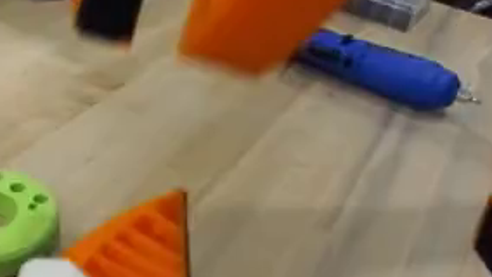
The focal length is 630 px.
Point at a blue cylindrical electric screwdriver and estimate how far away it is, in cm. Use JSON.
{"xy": [399, 75], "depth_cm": 59.8}
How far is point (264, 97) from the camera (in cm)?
59.6
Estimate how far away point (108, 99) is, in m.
0.554
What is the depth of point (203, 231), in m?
0.433
